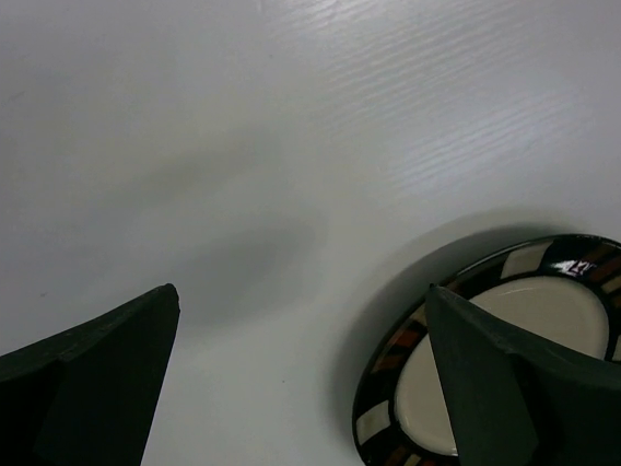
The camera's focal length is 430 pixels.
For this image, determine the depth of point (535, 455). 7.4 centimetres.
For this image, determine the depth of point (586, 330). 28.9 centimetres.
For this image, determine the depth of point (70, 325). 22.1 centimetres.
For this image, determine the depth of point (378, 78). 19.9 centimetres.
For this image, determine the depth of point (408, 263). 24.6 centimetres.
For this image, determine the depth of point (425, 19). 19.2 centimetres.
point (118, 261) further than 35 centimetres from cam
(Y/N) N.
What's the as-the-crow-flies distance from point (378, 78) to point (70, 325)? 19.7 centimetres.
